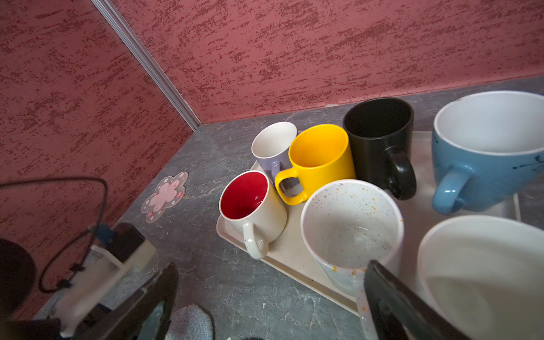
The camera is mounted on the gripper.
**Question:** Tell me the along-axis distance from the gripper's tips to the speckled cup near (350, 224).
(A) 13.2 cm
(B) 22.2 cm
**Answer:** (A) 13.2 cm

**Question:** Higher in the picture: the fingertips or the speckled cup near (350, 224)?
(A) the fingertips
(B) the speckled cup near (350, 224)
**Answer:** (B) the speckled cup near (350, 224)

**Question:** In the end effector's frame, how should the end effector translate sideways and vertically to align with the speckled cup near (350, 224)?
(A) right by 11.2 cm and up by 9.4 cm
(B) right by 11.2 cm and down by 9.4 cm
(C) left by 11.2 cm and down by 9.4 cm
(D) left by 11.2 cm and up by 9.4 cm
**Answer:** (B) right by 11.2 cm and down by 9.4 cm

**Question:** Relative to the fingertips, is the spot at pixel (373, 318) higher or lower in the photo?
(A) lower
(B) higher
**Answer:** (A) lower

